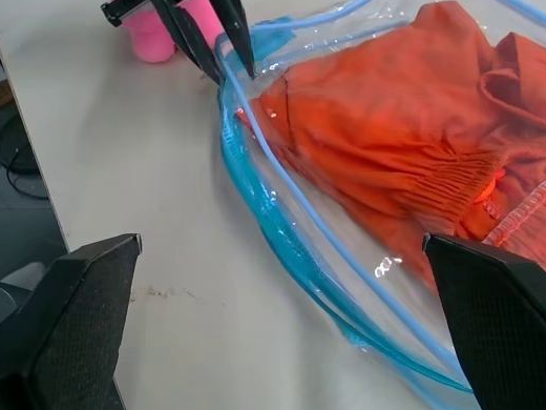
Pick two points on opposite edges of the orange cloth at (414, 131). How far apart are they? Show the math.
Physical size ≈ 15.1 cm
Edges: (334, 198), (526, 39)
Apparent size = sqrt((526 - 334)^2 + (198 - 39)^2) = 249 px
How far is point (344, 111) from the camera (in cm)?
23.5
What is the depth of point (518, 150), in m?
0.204
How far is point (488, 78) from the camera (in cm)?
23.9
